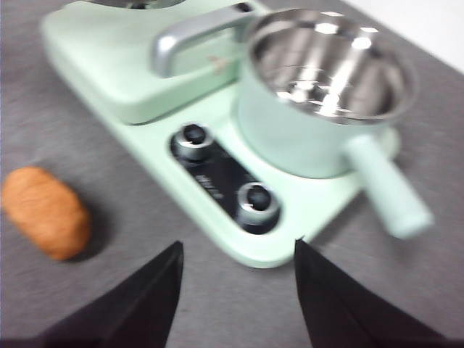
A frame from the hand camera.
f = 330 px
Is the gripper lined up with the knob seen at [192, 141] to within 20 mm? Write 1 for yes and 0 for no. 0
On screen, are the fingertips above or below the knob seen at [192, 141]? The fingertips appear below the knob seen at [192, 141] in the picture.
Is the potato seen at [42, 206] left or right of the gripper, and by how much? Approximately 164 mm left.
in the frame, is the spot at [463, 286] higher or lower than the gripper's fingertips The spot at [463, 286] is lower in the frame.
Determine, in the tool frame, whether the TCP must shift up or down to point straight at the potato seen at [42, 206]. Move the gripper down.
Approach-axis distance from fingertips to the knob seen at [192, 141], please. Around 187 mm to go.
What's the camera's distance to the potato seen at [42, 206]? Somewhere near 274 mm.
